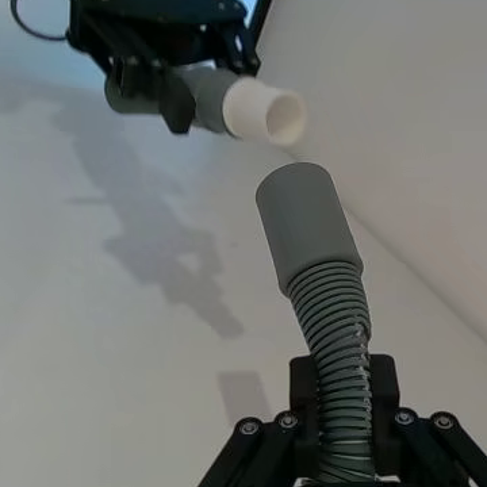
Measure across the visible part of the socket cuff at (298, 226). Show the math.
Actual span ~ 2.8 cm
Opposite edges: (266, 238), (343, 211)
Span in the image = sqrt((343 - 266)**2 + (238 - 211)**2) = 82 px
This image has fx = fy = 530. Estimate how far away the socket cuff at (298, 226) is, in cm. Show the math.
Distance from the camera = focal length * actual span / span in the image = 530 * 2.8 / 82 = 18.1 cm
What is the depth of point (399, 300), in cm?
53.3
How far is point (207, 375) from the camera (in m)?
0.376
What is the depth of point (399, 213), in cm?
61.8
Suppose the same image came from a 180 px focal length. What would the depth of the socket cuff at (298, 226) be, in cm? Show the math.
Distance from the camera = focal length * actual span / span in the image = 180 * 2.8 / 82 = 6.1 cm
